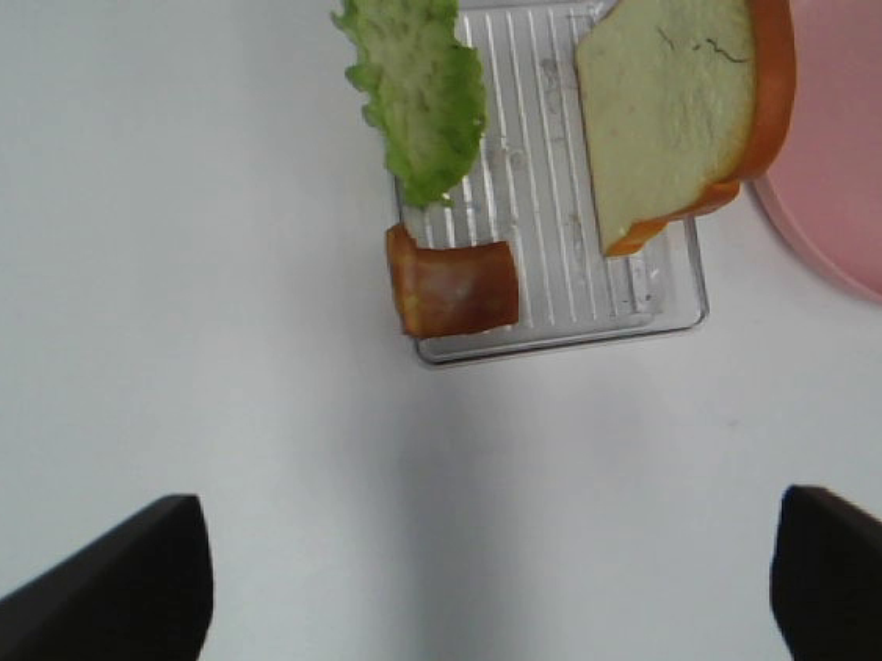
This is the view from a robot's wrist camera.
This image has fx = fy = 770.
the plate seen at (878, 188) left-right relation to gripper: right
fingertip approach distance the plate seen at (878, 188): 31 centimetres
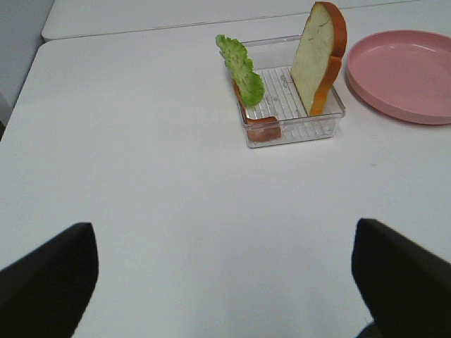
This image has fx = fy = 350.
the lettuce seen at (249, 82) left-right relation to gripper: right
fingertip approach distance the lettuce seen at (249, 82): 40 centimetres
